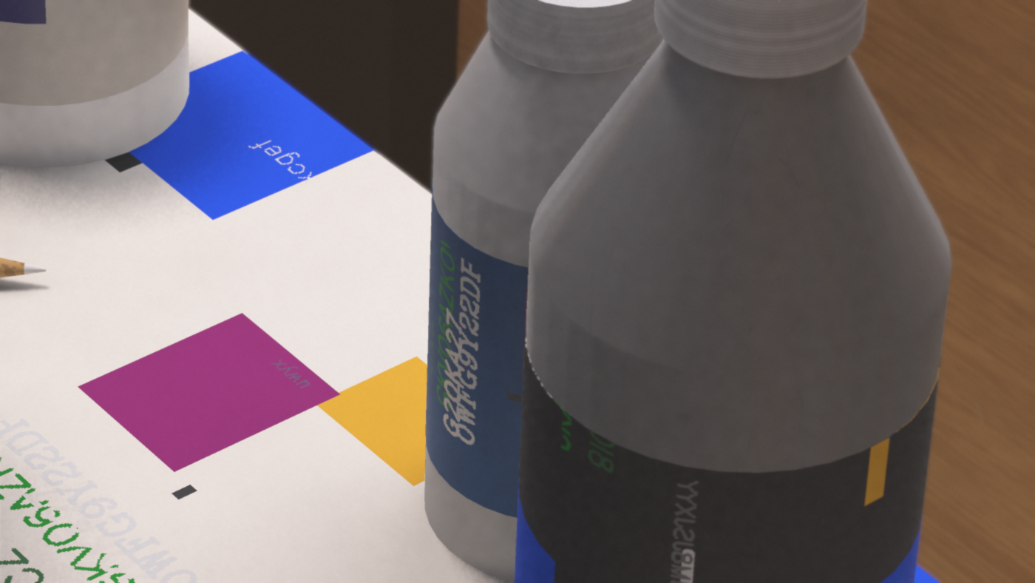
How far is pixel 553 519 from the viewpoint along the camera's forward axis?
0.63 metres

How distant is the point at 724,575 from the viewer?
0.62m

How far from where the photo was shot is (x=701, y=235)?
0.59 m

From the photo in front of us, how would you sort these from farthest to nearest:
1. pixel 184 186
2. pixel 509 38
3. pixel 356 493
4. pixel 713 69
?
1. pixel 184 186
2. pixel 356 493
3. pixel 509 38
4. pixel 713 69

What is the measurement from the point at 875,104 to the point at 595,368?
56 mm

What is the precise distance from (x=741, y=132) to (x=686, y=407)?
41 mm

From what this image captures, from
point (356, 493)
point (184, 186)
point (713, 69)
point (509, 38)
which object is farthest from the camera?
point (184, 186)

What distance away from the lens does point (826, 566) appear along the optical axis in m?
0.62

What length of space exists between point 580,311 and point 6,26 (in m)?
0.25

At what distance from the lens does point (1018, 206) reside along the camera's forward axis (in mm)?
2298

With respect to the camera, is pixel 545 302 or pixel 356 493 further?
pixel 356 493

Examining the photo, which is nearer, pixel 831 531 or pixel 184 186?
pixel 831 531

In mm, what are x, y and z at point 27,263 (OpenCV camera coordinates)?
(-94, -5, 808)

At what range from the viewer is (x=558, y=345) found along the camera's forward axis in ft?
2.01

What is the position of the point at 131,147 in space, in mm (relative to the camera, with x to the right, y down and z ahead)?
(-78, -29, 847)

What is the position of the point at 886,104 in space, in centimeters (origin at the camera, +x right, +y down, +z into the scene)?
(20.8, -10.6, 237.2)

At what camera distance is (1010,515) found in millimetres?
2088

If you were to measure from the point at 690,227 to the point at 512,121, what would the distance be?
0.345 ft

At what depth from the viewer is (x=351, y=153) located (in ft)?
2.79

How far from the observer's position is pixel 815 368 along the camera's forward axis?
598 millimetres

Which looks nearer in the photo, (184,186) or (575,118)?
(575,118)

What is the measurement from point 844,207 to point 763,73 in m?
0.03

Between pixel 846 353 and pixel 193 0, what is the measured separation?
132.2 centimetres
